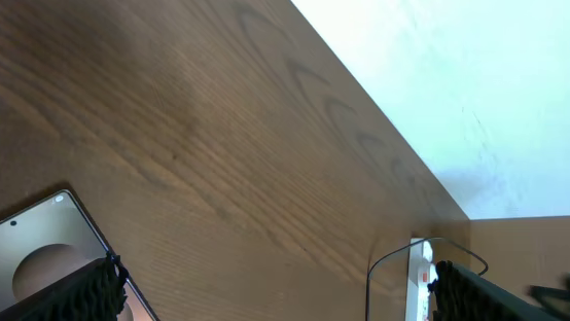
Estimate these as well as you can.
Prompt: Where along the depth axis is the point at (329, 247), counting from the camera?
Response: Depth: 0.498 metres.

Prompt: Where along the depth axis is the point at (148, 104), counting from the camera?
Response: Depth: 0.317 metres.

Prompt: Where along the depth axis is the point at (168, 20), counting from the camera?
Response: Depth: 0.345 metres.

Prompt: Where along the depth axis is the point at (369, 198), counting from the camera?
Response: Depth: 0.611 metres.

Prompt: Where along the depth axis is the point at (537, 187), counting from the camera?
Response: Depth: 0.837 metres.

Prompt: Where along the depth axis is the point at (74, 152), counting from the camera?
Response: Depth: 0.265 metres.

